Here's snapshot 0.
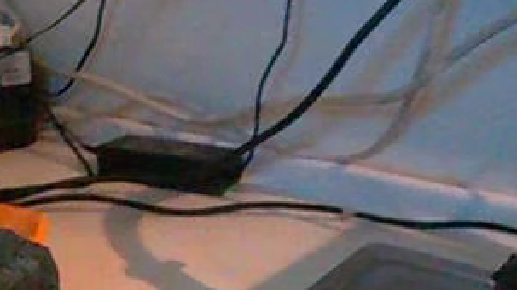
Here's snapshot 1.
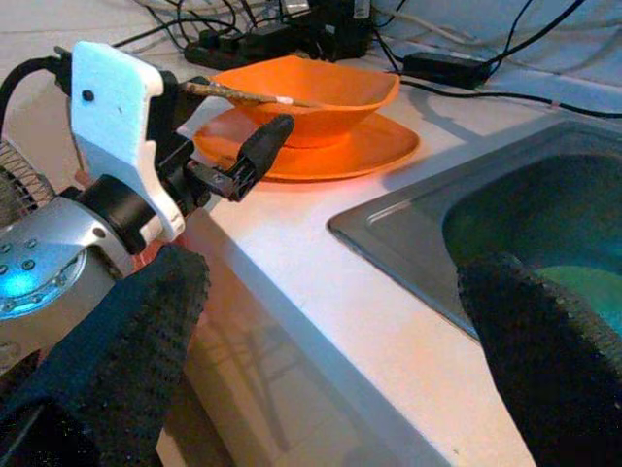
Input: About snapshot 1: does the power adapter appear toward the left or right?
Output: Right.
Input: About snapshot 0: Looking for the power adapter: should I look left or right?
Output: Left.
